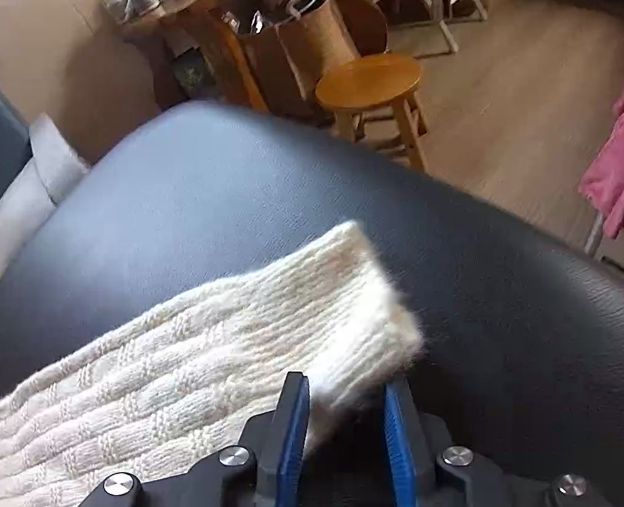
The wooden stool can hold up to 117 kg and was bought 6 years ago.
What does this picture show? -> A gripper with blue-lined jaws is at the edge of a cream knitted item lying on a dark padded surface.
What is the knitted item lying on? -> It is lying on a dark padded surface.
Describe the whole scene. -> A cream knitted item lies on a dark, smooth padded surface, with a two-jawed gripper in the foreground. Behind it are a wooden stool and other furniture on a wood-look floor. Some pink fabric is visible at the right edge.
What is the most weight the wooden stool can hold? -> The wooden stool can hold up to 117 kg.
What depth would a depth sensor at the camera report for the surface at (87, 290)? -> roughly 0.237 m
